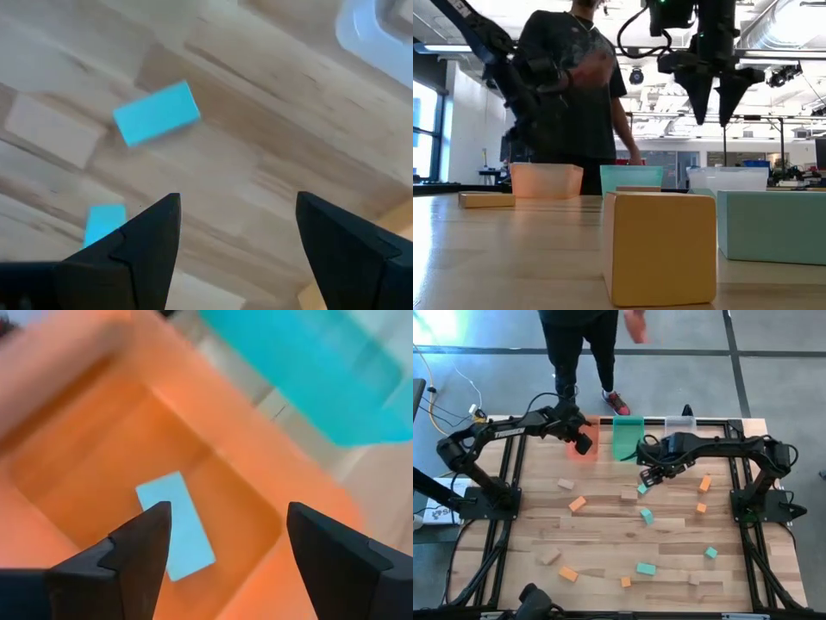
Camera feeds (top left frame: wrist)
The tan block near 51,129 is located 19 cm from the end effector's fingertips.
